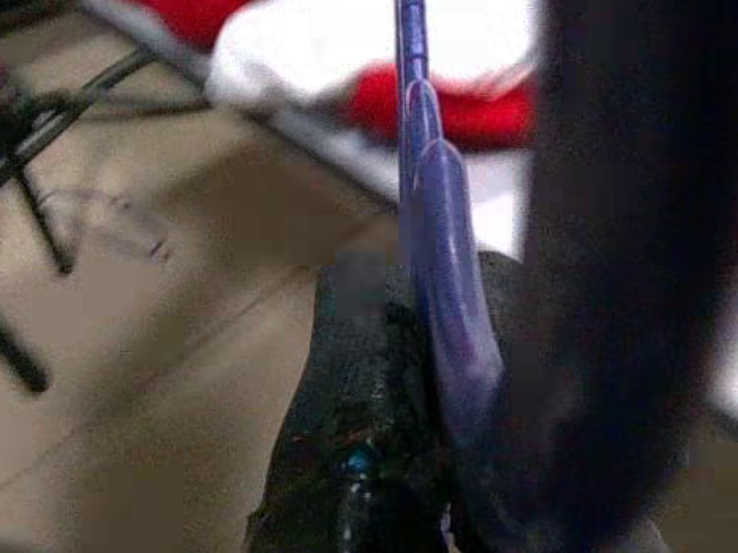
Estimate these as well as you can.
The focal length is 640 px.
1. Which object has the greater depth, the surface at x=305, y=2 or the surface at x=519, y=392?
The surface at x=305, y=2.
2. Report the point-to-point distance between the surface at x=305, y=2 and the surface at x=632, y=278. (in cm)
20.4 cm.
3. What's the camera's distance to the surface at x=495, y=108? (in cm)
20.6 cm.
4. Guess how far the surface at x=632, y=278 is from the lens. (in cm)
5.2 cm.
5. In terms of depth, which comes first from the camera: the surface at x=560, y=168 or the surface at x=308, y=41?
The surface at x=560, y=168.
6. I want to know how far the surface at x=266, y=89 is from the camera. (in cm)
22.4 cm.
